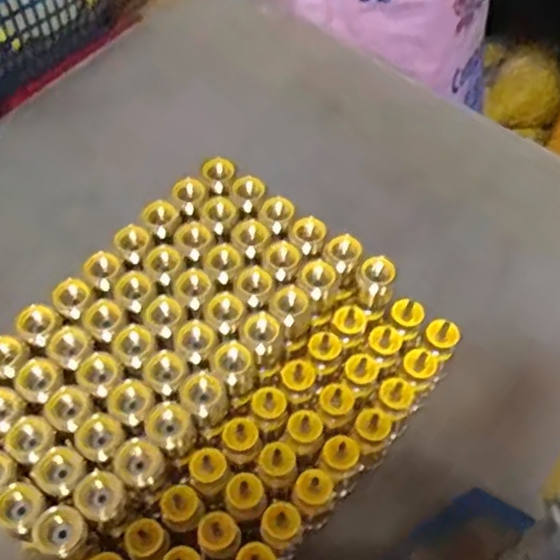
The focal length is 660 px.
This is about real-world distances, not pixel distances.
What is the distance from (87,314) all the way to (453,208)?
357mm

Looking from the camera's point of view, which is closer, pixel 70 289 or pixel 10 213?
pixel 70 289

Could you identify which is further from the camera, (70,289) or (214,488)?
(70,289)

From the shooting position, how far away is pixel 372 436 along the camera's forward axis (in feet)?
1.498

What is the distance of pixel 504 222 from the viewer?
0.627 m

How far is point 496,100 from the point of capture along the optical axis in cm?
147.0

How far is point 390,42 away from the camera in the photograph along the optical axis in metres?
0.770

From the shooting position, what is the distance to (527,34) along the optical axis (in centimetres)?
151.8

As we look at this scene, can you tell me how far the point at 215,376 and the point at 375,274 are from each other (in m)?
0.148

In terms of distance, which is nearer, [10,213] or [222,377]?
[222,377]

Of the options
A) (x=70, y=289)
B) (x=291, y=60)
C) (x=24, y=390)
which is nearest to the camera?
(x=24, y=390)

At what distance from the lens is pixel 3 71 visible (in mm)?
686

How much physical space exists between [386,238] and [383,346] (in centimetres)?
16.5

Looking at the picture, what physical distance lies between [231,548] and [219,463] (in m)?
0.058

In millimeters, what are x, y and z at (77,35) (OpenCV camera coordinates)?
(-207, -242, 733)

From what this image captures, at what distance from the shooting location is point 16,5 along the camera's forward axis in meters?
0.656

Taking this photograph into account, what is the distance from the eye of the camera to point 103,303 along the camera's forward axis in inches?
19.28

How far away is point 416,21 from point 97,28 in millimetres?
337

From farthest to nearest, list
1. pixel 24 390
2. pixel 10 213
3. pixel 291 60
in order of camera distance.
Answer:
pixel 291 60
pixel 10 213
pixel 24 390

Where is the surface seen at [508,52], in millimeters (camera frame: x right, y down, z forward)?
(480, -462, 1489)

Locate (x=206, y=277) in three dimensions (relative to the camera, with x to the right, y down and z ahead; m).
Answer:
(-0.055, 0.001, 0.500)

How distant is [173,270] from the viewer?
0.513 m

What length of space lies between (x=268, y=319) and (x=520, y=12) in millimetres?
1283
